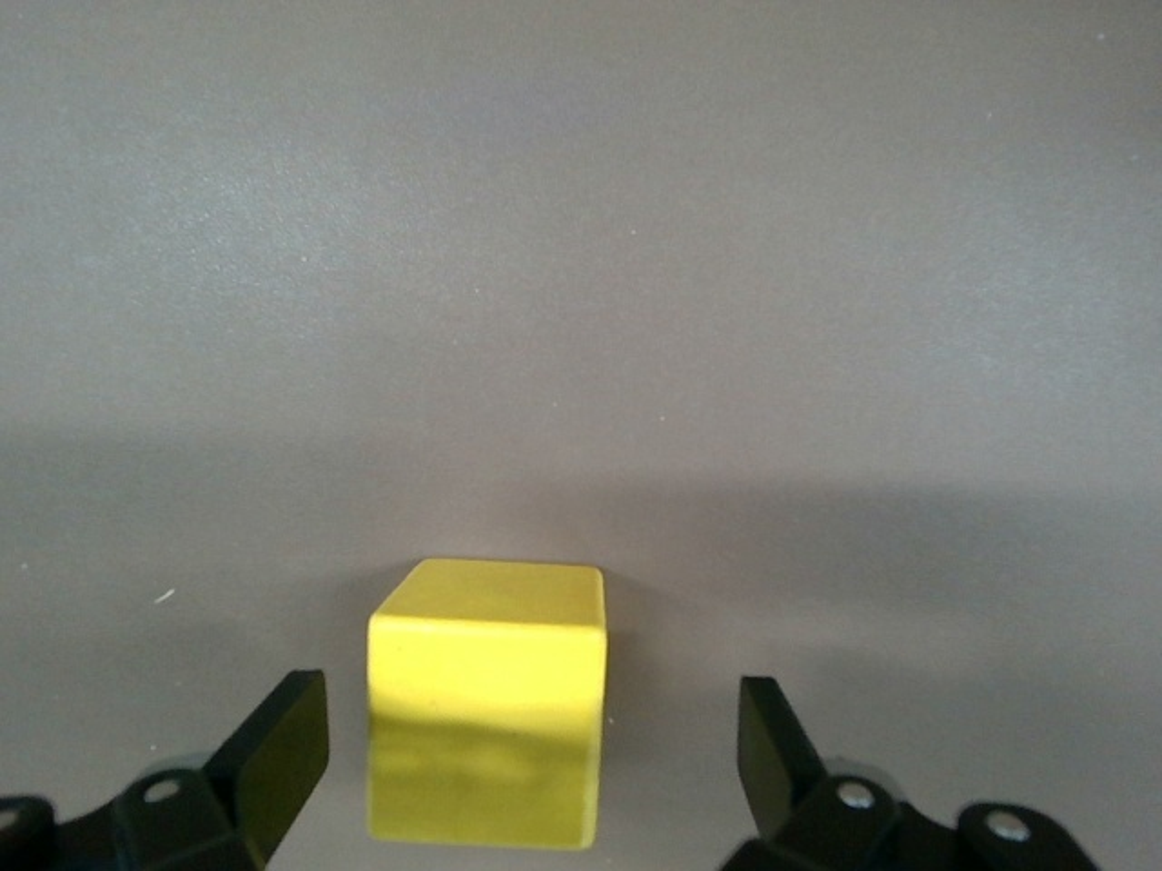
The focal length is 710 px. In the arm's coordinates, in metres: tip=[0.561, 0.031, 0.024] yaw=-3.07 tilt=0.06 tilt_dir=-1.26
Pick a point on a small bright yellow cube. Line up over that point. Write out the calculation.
Small bright yellow cube: at (487, 699)
Going straight down, the gripper lands at: (539, 693)
Offset right in the picture: about -0.010 m
Offset up in the picture: about 0.006 m
Picture right, in the arm's axes = (cos(yaw), sin(yaw)) = (cos(-3.07), sin(-3.07)) = (-0.997, -0.072)
Picture up, in the arm's axes = (-sin(yaw), cos(yaw)) = (0.072, -0.997)
Move = offset right * picture right + offset up * picture up = -0.010 * (-0.997, -0.072) + 0.006 * (0.072, -0.997) = (0.010, -0.005) m
Target = tip + move = (0.561, 0.031) + (0.010, -0.005) = (0.571, 0.026) m
Length of the move = sqrt(0.010^2 + (-0.005)^2) = 0.011 m
Lined up before moving (within 0.02 m)? 0.011 < 0.02, so yes
